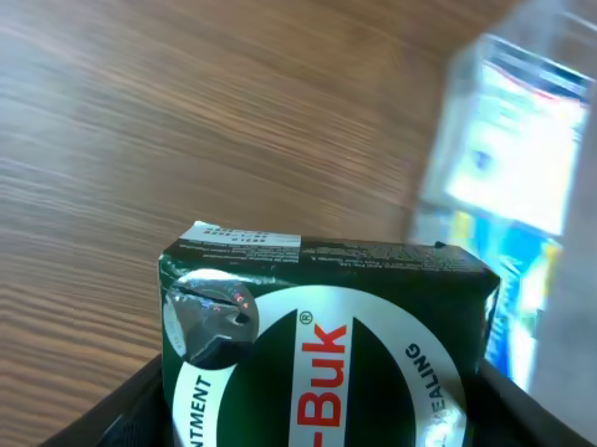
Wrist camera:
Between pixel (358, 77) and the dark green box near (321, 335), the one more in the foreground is the dark green box near (321, 335).
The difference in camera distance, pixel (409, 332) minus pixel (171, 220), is -17.0 centimeters.
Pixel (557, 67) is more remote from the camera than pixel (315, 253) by 16.8 centimeters.
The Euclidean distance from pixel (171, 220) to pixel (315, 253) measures 18.0 centimeters.
